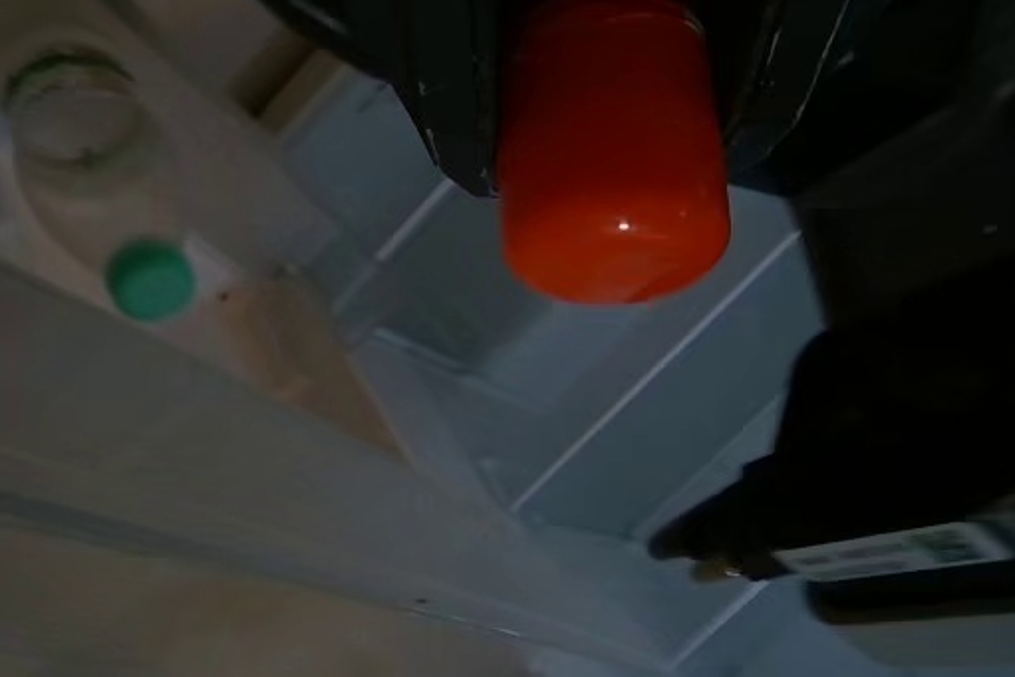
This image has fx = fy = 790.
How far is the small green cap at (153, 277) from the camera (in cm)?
25.7
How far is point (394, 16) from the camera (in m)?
0.069
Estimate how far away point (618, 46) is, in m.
0.078
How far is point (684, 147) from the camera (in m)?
0.076
